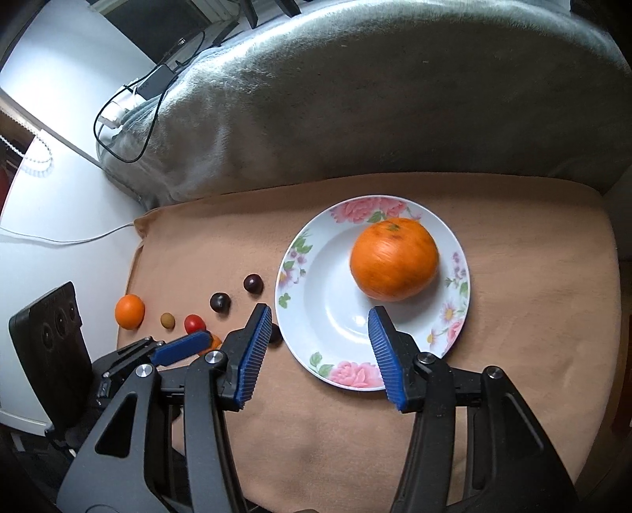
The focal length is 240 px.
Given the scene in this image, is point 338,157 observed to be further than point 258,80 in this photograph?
Yes

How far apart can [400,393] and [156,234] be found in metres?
0.546

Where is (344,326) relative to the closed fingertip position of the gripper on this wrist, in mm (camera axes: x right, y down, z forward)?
(26, 37, 95)

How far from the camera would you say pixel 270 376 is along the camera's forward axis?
24.1 centimetres

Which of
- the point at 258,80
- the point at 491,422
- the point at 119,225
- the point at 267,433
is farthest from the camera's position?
the point at 119,225

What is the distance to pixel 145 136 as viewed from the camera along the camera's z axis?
23.5 cm

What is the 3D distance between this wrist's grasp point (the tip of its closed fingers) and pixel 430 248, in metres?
0.102

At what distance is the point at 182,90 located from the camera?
180 millimetres

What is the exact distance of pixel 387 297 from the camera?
17.5cm

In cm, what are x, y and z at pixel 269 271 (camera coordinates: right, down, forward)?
(-5.7, 2.6, 28.9)

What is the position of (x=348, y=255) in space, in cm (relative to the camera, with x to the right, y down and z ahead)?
(3.3, 0.6, 24.6)

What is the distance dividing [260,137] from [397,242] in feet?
0.515

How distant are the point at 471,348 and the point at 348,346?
113mm

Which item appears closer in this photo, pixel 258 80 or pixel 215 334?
pixel 258 80

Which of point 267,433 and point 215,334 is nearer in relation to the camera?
point 267,433

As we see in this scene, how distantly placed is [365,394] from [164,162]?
377 mm

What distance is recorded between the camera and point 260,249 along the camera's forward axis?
1.004ft

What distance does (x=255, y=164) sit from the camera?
0.825 ft

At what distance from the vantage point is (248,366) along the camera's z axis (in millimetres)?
76

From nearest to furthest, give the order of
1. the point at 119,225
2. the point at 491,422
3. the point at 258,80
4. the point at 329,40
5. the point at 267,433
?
the point at 491,422 → the point at 329,40 → the point at 258,80 → the point at 267,433 → the point at 119,225

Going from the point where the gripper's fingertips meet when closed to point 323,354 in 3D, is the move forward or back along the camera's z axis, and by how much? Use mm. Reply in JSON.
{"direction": "forward", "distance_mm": 78}

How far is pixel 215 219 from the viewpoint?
367 mm

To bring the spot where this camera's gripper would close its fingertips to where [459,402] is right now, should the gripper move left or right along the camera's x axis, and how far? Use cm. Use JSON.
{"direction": "right", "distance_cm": 4.8}

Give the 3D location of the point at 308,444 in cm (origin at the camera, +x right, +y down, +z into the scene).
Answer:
(-0.8, 20.3, 19.3)

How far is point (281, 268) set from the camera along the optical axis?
0.244 m

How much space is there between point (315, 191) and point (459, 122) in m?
0.182

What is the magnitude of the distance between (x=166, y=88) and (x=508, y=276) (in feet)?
1.344
